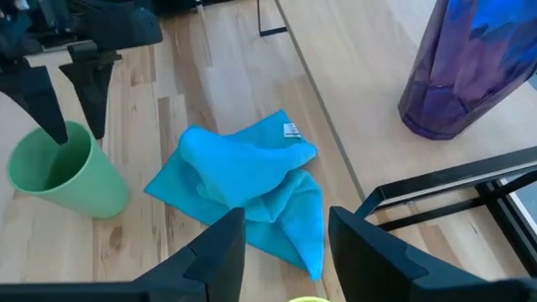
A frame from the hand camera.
1. For reaching the blue cloth at x=226, y=172, does the purple tumbler go up or down in the picture?
down
2. The purple tumbler is the goal; which way does the blue cloth at x=226, y=172 move relative to the camera: farther or closer?
closer
3. Which direction, right or left, gets the blue cloth at x=226, y=172 over to the purple tumbler?
right
